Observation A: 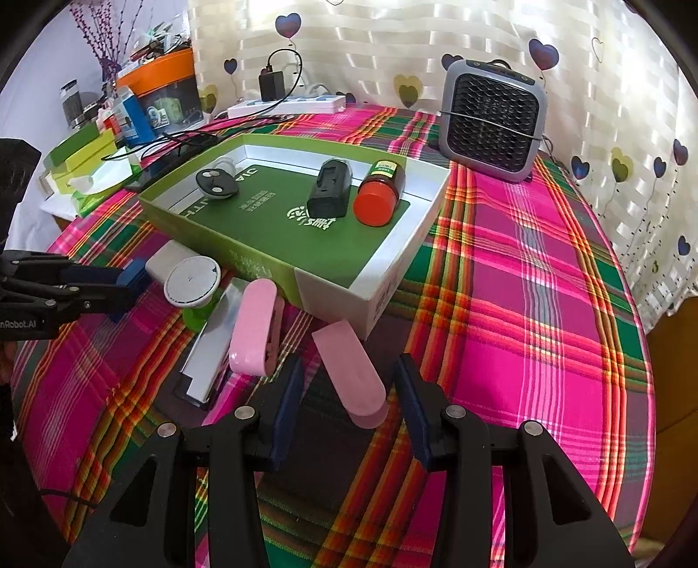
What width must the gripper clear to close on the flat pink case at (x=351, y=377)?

About 1.8 cm.

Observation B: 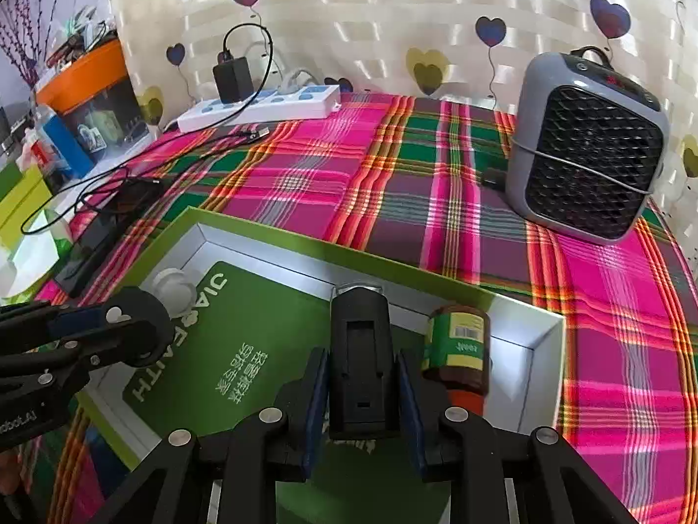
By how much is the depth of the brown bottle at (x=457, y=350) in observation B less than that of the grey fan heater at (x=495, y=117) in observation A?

8.7 cm.

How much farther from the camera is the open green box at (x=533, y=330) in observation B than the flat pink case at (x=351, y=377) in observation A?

3.0 cm.

